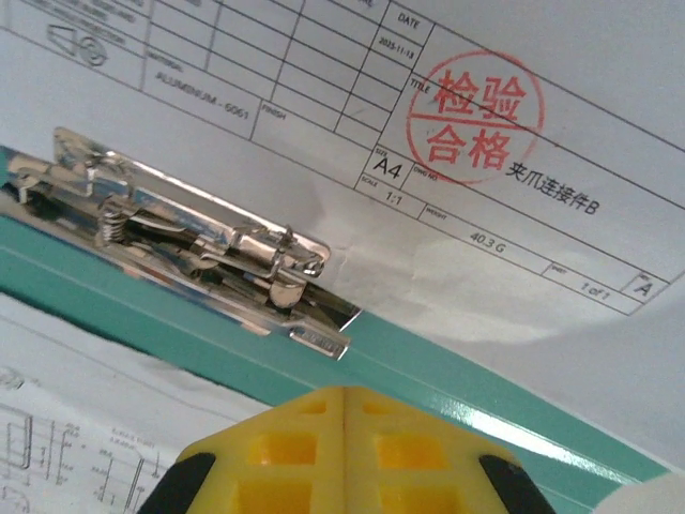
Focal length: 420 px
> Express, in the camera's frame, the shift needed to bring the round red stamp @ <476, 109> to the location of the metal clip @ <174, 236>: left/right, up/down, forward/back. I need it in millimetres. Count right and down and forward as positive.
-71, +24, +28
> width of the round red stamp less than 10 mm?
No
